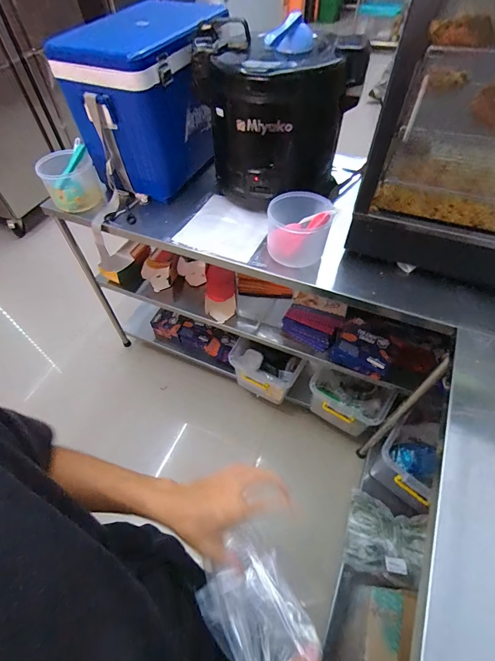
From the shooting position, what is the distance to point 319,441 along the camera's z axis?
4.614 ft

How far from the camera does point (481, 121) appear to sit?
2.721 feet

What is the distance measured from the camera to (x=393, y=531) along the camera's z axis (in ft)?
3.393

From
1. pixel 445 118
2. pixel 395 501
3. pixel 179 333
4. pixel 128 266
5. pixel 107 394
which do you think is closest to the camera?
pixel 445 118

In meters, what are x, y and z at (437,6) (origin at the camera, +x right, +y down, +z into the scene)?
(0.293, -0.500, 0.536)

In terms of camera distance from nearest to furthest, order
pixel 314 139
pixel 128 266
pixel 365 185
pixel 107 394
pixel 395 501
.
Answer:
pixel 365 185 → pixel 314 139 → pixel 395 501 → pixel 128 266 → pixel 107 394

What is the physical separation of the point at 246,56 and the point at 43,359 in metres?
2.391

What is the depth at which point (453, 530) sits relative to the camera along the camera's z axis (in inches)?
51.93

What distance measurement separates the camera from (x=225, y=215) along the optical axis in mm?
1010

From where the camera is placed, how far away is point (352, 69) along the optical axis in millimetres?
798

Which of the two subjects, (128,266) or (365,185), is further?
(128,266)

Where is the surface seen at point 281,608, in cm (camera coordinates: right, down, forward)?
(3.6, 30.1, 33.8)

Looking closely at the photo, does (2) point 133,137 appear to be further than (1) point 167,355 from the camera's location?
No

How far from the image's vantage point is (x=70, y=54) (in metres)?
0.850

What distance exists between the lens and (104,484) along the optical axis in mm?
402

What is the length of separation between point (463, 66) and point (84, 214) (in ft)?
3.458

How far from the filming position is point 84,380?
5.917 ft

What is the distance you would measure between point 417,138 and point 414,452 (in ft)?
3.014

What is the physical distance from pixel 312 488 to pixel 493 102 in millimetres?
1277

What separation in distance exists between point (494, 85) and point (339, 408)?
940 mm

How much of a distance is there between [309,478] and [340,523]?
8.49 inches

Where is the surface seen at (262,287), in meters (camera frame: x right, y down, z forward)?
(0.053, -0.164, 1.266)
